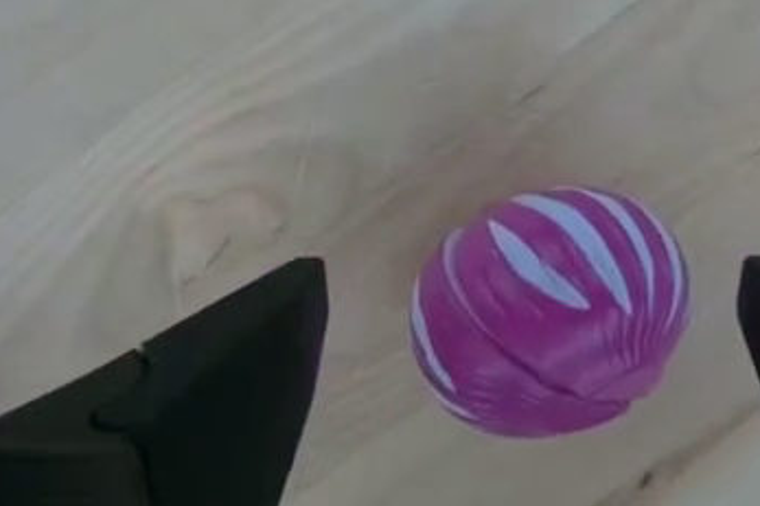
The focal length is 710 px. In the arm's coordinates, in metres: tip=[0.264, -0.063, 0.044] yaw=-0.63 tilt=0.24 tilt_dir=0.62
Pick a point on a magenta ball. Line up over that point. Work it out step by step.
Magenta ball: at (548, 299)
Going straight down, the gripper lands at: (530, 276)
Gap right in the image ≈ 0.002 m
Gap up in the image ≈ -0.003 m
Image right, in the arm's axes = (cos(yaw), sin(yaw)) = (cos(-0.63), sin(-0.63)) = (0.808, -0.589)
Image up, in the arm's axes = (-sin(yaw), cos(yaw)) = (0.589, 0.808)
Move = gap right × image right + gap up × image up = 0.002 × (0.808, -0.589) + (-0.003) × (0.589, 0.808) = (0.000, -0.004) m
Target = tip + move = (0.264, -0.063) + (0.000, -0.004) = (0.264, -0.067) m
Distance to move = √(0.000² + (-0.004)²) = 0.004 m
Lined up before the move (within 0.02 m)? 0.004 < 0.02, so yes
